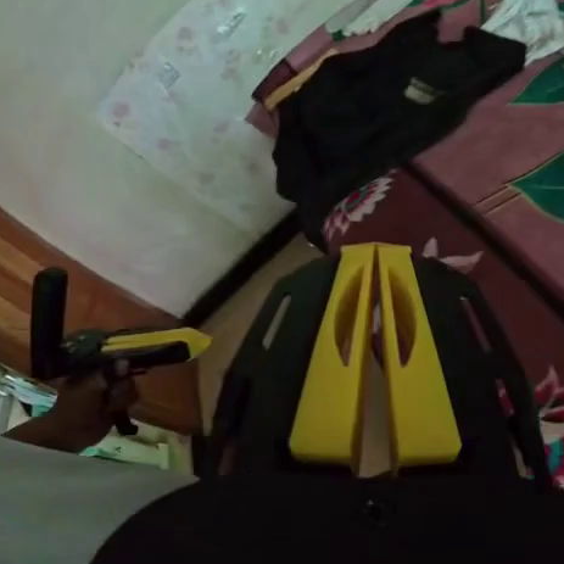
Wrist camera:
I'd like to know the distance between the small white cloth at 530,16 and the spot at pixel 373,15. 3.2 feet
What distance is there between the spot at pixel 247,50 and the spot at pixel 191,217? 3.4 feet
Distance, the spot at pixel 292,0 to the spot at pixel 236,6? 0.9 feet
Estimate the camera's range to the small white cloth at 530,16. 1.5 feet
